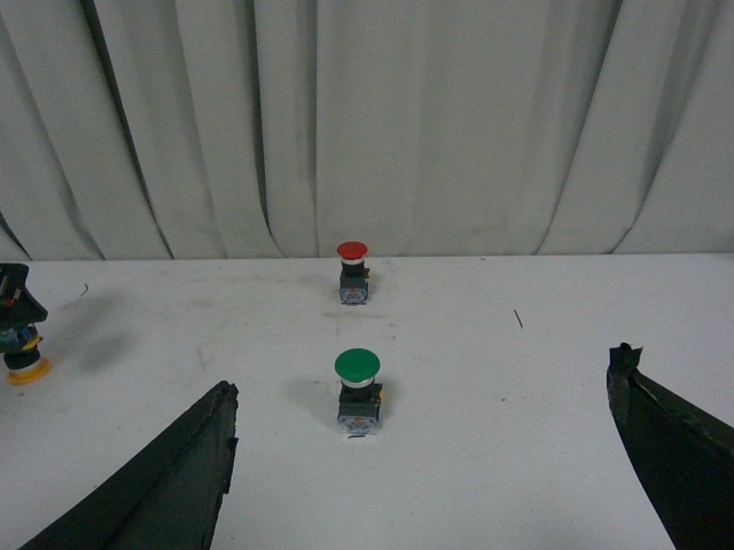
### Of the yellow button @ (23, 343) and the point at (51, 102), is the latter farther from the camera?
yes

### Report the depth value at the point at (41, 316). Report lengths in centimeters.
45.5 cm

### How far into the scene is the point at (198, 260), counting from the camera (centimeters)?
70.7 cm

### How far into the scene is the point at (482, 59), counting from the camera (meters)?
0.524 m

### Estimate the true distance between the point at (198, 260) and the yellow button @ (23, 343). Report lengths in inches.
11.1 in

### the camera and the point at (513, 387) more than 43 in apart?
no

